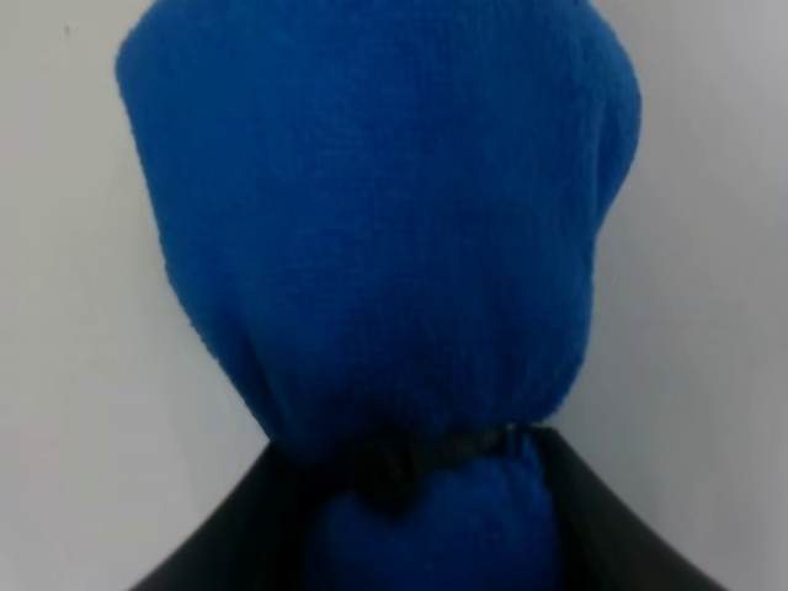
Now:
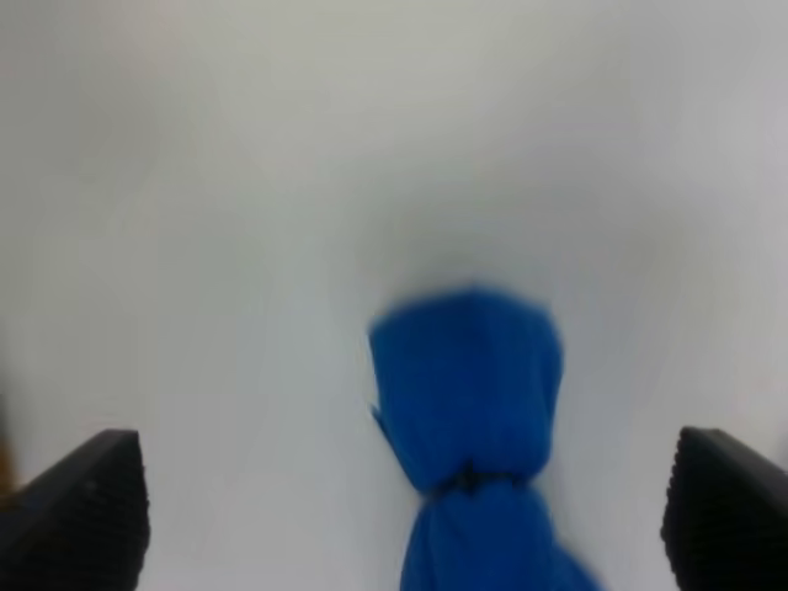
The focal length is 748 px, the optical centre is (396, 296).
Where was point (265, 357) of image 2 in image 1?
[61, 126]
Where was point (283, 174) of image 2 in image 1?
out of view
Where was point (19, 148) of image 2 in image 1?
out of view
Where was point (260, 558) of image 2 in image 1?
[62, 481]
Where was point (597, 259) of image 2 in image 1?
out of view
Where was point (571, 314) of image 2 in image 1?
[643, 33]
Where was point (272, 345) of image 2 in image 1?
[74, 102]
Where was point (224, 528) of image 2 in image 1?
[1, 429]
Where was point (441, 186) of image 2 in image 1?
out of view
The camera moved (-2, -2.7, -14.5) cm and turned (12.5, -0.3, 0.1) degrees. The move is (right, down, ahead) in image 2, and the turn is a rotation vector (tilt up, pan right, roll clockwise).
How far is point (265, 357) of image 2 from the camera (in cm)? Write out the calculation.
Same point in image 1: (61, 126)
Lens distortion: small
With the camera's turn undone = (61, 126) rotated by (-12.5, 0.3, -0.1) degrees = (74, 293)
Parallax in x = 74 - 265 = -191 px
Pixels from centre = 74 - 396 = -322 px
Depth = (focal length * move right - pixels from centre * move ahead) / parallax = (748 * (-2) - (-322) * (-14.5)) / (-191) = (-1496 - 4669) / (-191) = -6165 / (-191) = 32.3 cm
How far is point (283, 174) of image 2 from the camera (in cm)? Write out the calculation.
Same point in image 1: out of view, so can't triangulate
Depth by eye ≈ 34.3 cm
